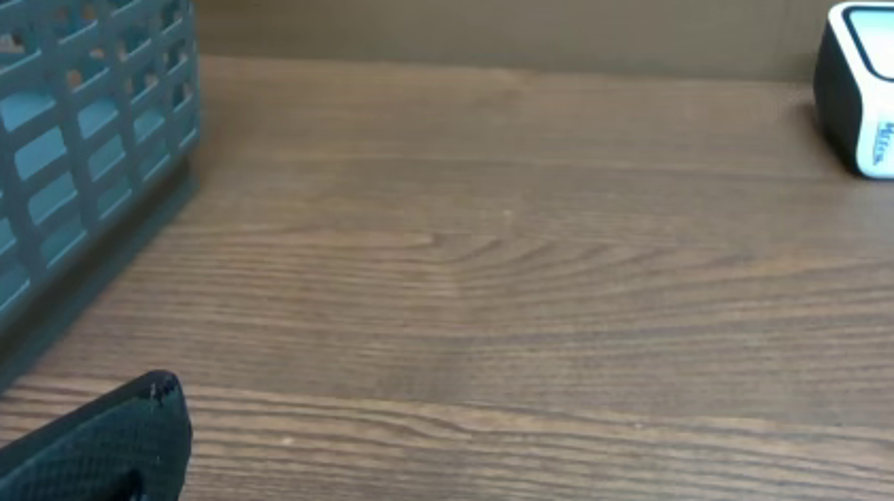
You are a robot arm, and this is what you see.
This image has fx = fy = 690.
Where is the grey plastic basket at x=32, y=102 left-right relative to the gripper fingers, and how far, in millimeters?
209 millimeters left
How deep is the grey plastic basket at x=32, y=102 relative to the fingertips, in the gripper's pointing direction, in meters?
approx. 0.192 meters
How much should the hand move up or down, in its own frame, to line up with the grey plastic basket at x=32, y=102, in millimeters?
28 millimeters down
